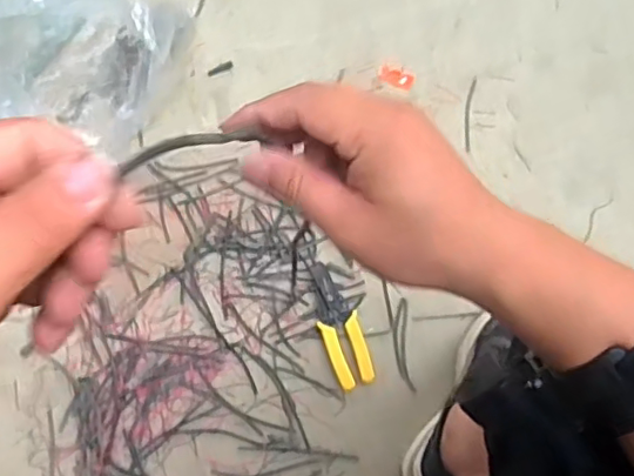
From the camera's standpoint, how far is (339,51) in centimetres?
97.1

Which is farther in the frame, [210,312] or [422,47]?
[422,47]

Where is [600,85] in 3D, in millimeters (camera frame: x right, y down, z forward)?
(398, -217, 958)

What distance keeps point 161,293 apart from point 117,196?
66.1cm

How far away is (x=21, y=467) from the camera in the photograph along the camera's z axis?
782 mm

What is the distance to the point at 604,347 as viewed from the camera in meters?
0.292

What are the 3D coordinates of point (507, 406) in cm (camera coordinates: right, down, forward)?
(9.2, 8.1, 33.1)

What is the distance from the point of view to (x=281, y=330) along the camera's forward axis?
839 millimetres

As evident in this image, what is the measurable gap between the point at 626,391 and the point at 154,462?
623mm

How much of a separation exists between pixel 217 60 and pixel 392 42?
0.255 meters

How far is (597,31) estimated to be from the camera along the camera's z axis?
991 mm

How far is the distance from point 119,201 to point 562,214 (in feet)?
2.629

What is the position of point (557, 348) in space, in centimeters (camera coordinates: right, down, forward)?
(10.4, 4.8, 29.9)

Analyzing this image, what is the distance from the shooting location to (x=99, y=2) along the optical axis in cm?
90.1

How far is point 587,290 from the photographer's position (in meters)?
0.297

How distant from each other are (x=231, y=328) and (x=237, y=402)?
0.090 meters

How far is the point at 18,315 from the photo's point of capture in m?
0.810

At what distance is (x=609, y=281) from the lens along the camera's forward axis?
0.301m

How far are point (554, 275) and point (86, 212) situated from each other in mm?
199
